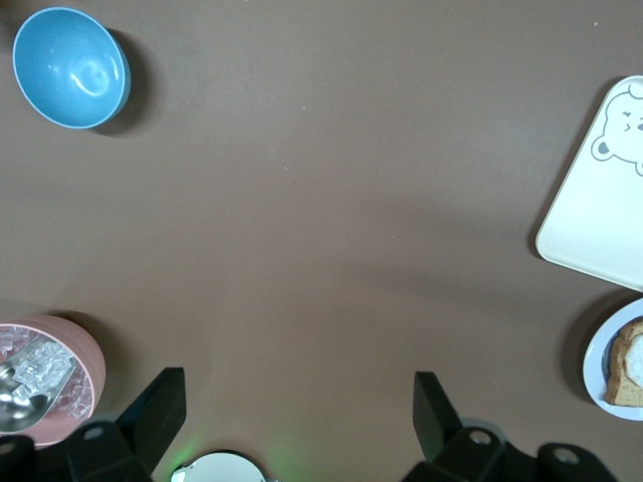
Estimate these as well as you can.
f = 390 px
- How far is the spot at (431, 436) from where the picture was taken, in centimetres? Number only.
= 12
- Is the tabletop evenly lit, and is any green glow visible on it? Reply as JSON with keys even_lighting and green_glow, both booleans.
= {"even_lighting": false, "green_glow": true}
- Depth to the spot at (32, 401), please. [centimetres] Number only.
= 57
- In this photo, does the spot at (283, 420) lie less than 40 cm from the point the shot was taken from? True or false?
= false
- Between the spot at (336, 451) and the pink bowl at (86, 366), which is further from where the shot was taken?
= spot at (336, 451)
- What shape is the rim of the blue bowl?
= Round, close to a circle
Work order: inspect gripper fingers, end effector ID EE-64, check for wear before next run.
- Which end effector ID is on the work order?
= The work order lists end effector ID EE-64.
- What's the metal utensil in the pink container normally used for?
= It's normally used for scooping and serving food or ice.
